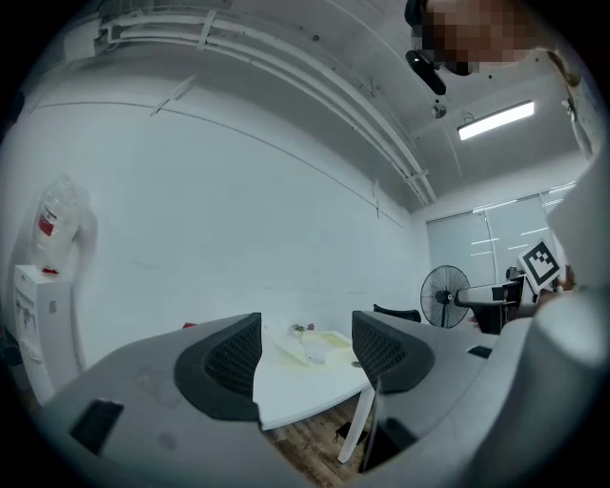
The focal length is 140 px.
Identify whichever of pixel (x=210, y=202) and pixel (x=382, y=173) lies farther from the camera. Use a full sentence. -> In terms of distance to the camera, between pixel (x=210, y=202) and pixel (x=382, y=173) the larger belongs to pixel (x=382, y=173).
Identify whichever of pixel (x=309, y=241) and pixel (x=215, y=207) lies farther from the camera. Use a full sentence. -> In terms of distance to the camera, between pixel (x=309, y=241) and pixel (x=215, y=207) the larger belongs to pixel (x=309, y=241).
Identify whichever of pixel (x=380, y=191) and pixel (x=227, y=239) lies farther from the camera. Use a full sentence. -> In terms of distance to the camera, between pixel (x=380, y=191) and pixel (x=227, y=239) the larger belongs to pixel (x=380, y=191).
How far away does pixel (x=376, y=187) sit from the point where this was shot? Roughly is fine. Tell me briefly. -> From the lens, pixel (x=376, y=187) is about 72 inches away.
Estimate the real-world distance between pixel (x=380, y=191) and pixel (x=227, y=239). Roughly is fine. Use a full sentence. -> A string stretched from pixel (x=380, y=191) to pixel (x=227, y=239) would measure 81 inches.
